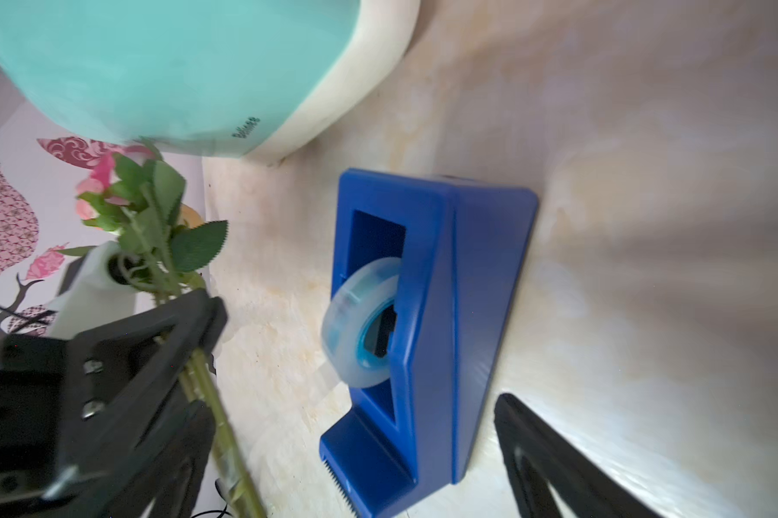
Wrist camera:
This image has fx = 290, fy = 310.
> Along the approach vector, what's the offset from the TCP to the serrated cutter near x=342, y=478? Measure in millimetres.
13 millimetres
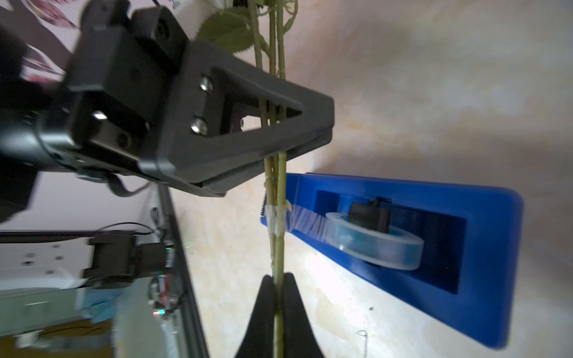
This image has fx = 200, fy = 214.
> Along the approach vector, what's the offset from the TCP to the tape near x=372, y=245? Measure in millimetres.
11 millimetres
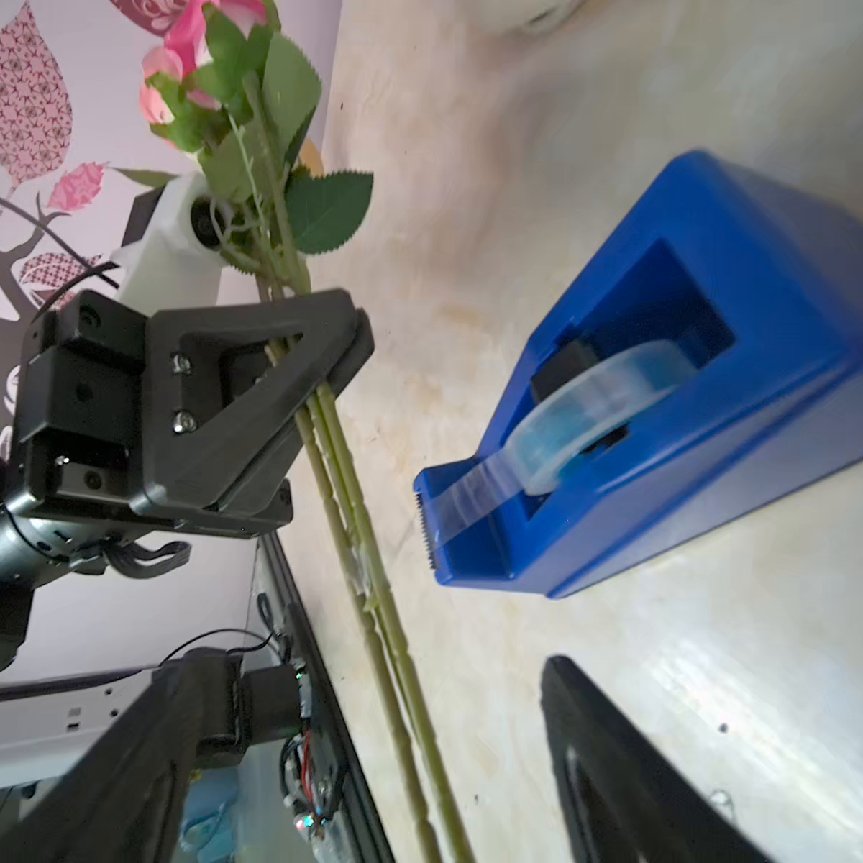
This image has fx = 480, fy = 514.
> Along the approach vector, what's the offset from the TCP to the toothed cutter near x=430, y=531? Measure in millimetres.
92 millimetres
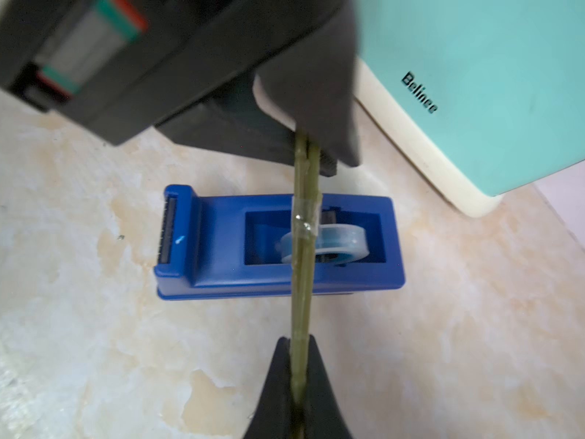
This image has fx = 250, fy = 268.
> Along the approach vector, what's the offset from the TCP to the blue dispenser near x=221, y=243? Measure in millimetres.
58 millimetres
